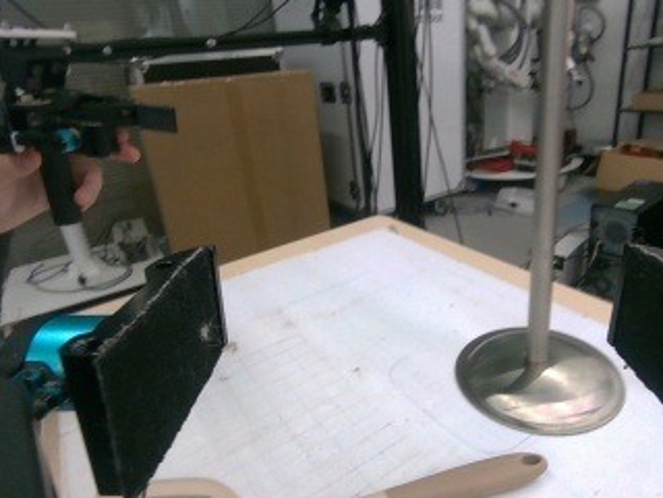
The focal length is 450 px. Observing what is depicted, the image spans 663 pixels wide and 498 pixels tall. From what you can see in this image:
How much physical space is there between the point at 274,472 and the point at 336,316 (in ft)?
0.726

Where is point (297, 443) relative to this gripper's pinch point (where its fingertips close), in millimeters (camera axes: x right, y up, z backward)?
(-46, -155, -266)

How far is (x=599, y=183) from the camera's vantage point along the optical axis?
2.449 m

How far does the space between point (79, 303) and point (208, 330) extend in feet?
7.037

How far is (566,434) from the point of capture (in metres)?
0.339

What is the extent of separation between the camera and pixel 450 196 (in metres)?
2.674

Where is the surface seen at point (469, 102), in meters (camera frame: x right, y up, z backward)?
(0.946, 1.001, -3.012)

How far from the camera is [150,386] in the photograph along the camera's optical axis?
0.074 m

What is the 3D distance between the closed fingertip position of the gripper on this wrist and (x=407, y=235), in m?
0.685

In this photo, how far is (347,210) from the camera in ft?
8.210

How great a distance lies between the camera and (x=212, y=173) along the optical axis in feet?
6.385

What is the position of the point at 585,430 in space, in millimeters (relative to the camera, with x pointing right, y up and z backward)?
(200, -143, -338)

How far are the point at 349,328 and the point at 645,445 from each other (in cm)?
30.1

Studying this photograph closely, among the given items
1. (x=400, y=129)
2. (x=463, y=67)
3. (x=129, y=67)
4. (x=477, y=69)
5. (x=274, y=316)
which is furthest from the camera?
(x=477, y=69)

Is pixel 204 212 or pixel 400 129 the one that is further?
pixel 204 212

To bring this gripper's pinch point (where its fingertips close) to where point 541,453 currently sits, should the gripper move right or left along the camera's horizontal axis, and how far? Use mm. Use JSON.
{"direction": "right", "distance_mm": 142}

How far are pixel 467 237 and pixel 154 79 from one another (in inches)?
64.11

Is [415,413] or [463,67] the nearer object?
[415,413]

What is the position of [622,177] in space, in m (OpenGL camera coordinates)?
(1.590, 0.391, -2.325)

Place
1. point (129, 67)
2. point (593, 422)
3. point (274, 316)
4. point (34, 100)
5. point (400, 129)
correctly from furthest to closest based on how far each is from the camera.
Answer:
point (129, 67), point (400, 129), point (274, 316), point (34, 100), point (593, 422)

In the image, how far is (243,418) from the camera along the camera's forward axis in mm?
414

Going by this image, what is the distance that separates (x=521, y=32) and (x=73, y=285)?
9.348ft

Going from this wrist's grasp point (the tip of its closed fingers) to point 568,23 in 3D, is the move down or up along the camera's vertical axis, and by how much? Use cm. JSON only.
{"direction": "up", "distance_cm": 15.8}

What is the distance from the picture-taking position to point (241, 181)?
2.004m

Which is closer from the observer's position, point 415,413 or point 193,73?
point 415,413

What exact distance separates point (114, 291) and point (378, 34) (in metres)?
1.506

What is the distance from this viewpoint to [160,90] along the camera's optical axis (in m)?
1.775
